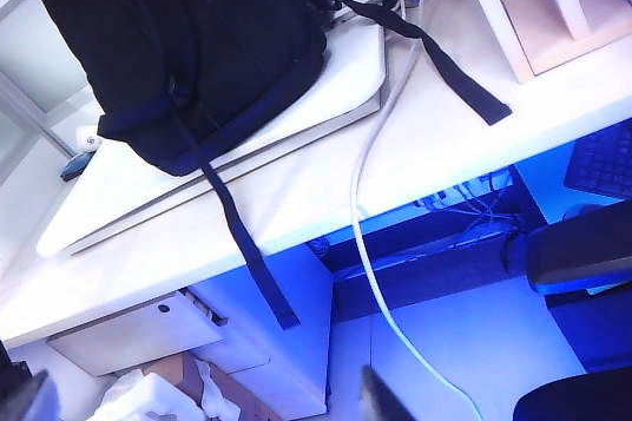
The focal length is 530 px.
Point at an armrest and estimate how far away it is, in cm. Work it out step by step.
Location: (583, 251)
Edges: (576, 218), (587, 287)
Size in pixels = sqrt((587 - 576)^2 + (287 - 218)^2) = 70 px
True size: about 7.1 cm
Distance = focal length * true size / size in pixels = 530 * 7.1 / 70 = 53.8 cm
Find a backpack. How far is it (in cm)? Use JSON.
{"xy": [188, 21], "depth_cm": 76.4}
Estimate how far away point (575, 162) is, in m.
0.846
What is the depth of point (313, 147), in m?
0.775
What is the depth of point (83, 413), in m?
1.184
